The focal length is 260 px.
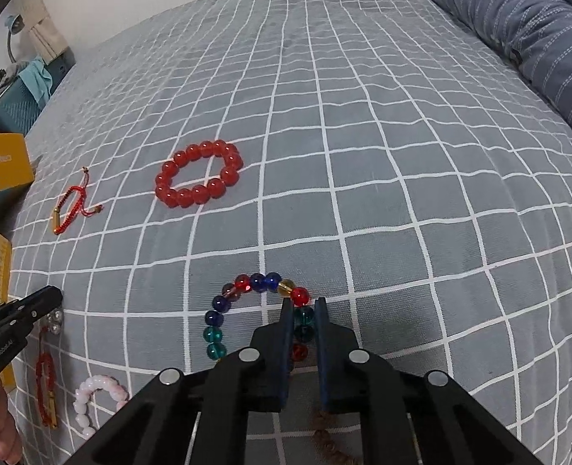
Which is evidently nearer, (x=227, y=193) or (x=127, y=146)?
(x=227, y=193)

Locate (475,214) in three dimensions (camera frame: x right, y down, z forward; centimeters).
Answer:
(13.1, -1.4, 14.2)

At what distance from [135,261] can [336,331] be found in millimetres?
153

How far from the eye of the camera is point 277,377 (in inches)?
2.62

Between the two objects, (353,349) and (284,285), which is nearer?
(353,349)

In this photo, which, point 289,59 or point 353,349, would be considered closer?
point 353,349

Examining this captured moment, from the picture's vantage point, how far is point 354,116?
0.212 metres

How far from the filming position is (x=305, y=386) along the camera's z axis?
11.5 cm

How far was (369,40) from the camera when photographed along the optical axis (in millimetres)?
332

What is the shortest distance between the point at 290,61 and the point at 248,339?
1.160 ft

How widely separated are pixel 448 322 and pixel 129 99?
20.44 inches

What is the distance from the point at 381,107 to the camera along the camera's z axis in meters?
0.215

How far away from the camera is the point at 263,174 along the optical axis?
7.36 inches

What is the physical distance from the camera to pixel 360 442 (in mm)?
95

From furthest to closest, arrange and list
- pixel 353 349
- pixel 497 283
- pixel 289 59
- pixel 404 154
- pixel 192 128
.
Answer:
pixel 289 59 > pixel 192 128 > pixel 404 154 > pixel 497 283 > pixel 353 349

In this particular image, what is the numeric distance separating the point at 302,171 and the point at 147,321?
14.9 cm

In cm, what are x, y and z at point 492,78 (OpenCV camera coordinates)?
(32.5, -25.8, 25.3)

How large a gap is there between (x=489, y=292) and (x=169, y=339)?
0.200 meters

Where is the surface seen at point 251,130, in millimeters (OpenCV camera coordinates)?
(-32, -93, 220)

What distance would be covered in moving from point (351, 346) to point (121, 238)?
0.191 metres

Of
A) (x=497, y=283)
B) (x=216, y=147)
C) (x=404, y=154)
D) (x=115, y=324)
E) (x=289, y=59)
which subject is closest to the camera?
(x=497, y=283)

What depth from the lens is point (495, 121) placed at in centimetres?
19.1

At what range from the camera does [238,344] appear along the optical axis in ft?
0.423
